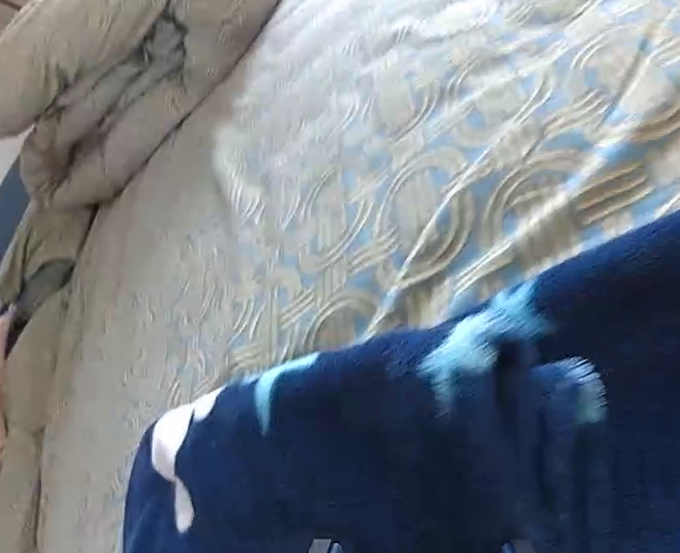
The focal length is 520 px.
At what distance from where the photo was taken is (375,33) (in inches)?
16.18

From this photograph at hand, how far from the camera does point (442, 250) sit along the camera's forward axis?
238 millimetres

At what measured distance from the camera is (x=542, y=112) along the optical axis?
0.23m

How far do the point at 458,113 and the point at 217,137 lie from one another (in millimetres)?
418

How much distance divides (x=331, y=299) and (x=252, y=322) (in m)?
0.09

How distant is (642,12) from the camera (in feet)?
0.68

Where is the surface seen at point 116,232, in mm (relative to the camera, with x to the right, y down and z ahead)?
(-391, -96, 850)

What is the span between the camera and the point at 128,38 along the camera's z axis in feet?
2.41

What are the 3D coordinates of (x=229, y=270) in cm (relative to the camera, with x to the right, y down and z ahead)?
(-9.4, -0.8, 43.5)

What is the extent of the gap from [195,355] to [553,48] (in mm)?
352

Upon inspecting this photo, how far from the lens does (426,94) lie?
0.30 metres

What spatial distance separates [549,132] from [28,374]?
3.197ft

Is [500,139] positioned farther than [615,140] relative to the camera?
Yes

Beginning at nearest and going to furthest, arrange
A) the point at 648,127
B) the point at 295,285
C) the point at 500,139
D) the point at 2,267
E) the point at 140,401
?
the point at 648,127, the point at 500,139, the point at 295,285, the point at 140,401, the point at 2,267

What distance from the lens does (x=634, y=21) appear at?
0.691ft

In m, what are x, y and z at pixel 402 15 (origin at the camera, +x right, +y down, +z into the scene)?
(0.041, -0.221, 0.391)

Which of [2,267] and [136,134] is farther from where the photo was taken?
[2,267]

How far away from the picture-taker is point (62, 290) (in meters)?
0.95

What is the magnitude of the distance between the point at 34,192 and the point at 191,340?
86.2 cm

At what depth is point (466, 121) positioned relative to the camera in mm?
265

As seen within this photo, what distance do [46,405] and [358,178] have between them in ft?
2.60

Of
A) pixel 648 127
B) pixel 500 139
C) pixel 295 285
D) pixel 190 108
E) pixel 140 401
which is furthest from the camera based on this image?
pixel 190 108
